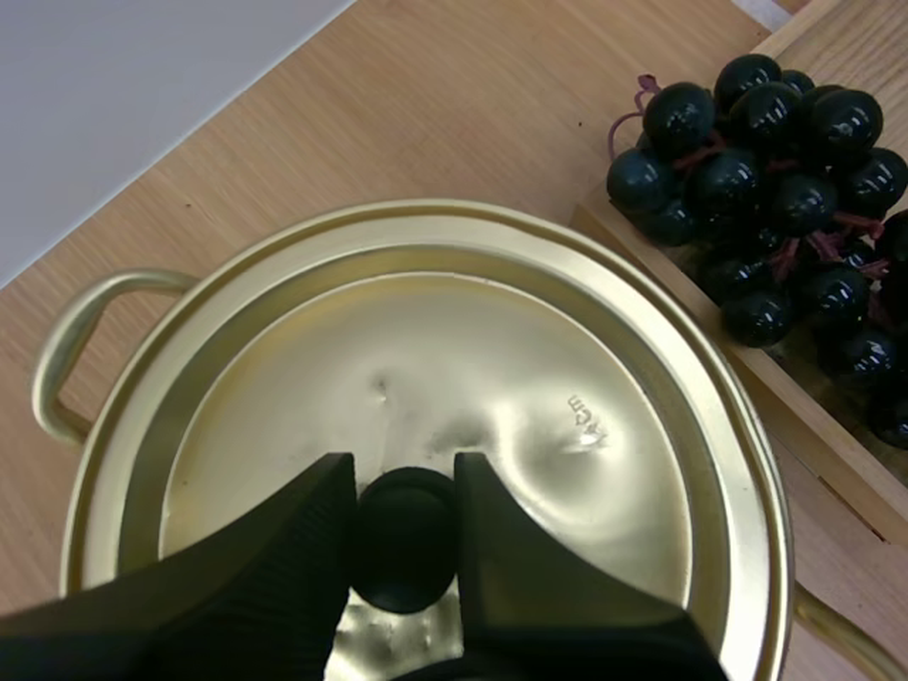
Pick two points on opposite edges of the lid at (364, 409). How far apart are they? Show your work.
Physical span ≈ 16.0 cm
Opposite edges: (121, 378), (772, 462)
Span in pixels = √((772 − 121)² + (462 − 378)²) = 656 px
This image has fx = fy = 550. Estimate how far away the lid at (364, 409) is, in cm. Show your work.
Distance = focal length × physical span ÷ span in pixels = 550 × 16.0 ÷ 656 = 13.4 cm
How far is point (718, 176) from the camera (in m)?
0.166
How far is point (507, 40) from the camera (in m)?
0.242
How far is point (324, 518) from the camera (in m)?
0.102
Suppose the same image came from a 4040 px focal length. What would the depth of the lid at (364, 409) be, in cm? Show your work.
Distance = focal length × physical span ÷ span in pixels = 4040 × 16.0 ÷ 656 = 98.5 cm
